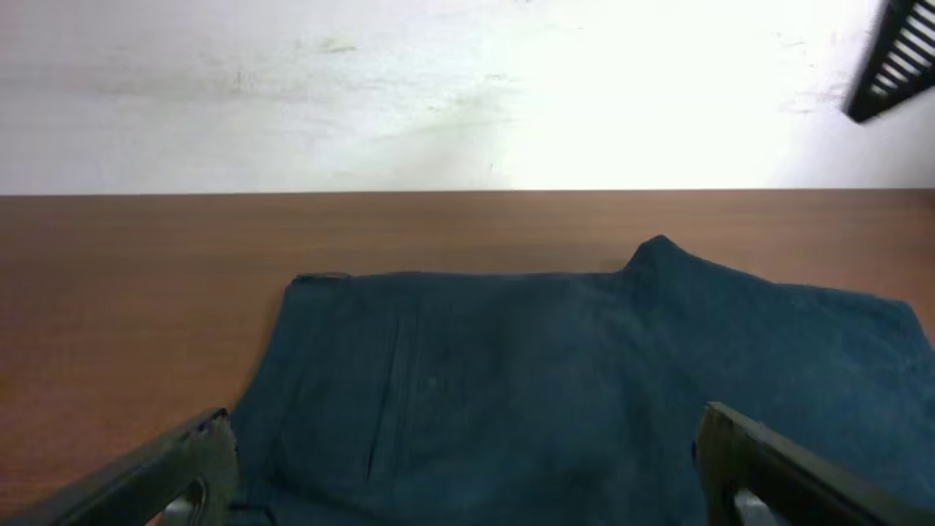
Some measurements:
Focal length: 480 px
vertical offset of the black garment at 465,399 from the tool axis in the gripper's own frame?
15.9 cm down
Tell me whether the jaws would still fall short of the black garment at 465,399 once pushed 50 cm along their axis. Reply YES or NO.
NO
